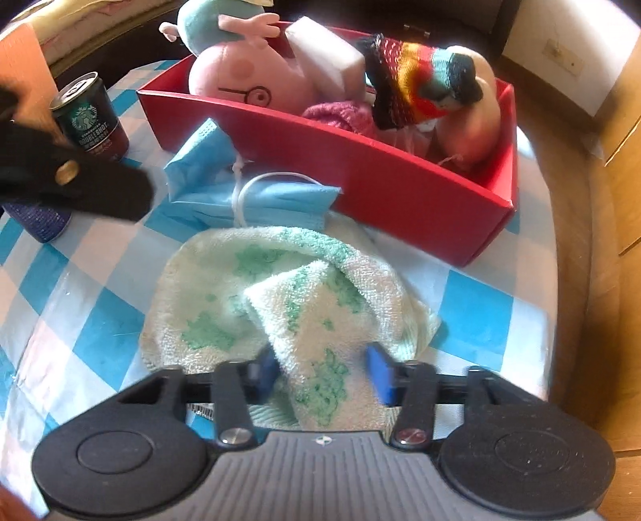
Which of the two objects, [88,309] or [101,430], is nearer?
[101,430]

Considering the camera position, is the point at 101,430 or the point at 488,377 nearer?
the point at 101,430

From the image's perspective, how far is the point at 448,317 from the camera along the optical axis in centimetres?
17.6

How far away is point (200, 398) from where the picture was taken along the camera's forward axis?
0.083m

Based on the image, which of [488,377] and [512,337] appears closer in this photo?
[488,377]

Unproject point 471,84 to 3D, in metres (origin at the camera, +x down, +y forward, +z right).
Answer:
(-0.117, 0.136, 0.089)

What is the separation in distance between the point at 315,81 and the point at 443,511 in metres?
0.242

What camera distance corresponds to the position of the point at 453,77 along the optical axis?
137 mm

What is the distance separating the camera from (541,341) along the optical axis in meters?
0.170

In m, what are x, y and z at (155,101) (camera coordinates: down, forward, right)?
(-0.137, 0.174, -0.130)

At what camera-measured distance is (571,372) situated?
41.3 centimetres

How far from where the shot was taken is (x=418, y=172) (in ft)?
0.456

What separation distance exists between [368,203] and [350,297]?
0.062 meters

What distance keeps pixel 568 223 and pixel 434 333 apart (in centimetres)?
70.8

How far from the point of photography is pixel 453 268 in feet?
0.620

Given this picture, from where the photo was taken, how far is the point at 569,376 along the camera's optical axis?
41.1 cm

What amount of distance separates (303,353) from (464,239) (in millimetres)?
114

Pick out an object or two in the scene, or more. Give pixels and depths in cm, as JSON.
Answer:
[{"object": "blue face mask", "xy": [248, 192], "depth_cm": 17.0}, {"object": "red box", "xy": [401, 180], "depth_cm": 15.0}, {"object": "pink pig plush", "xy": [248, 76], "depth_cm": 17.7}, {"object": "striped knitted toy", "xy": [417, 84], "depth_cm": 14.6}]
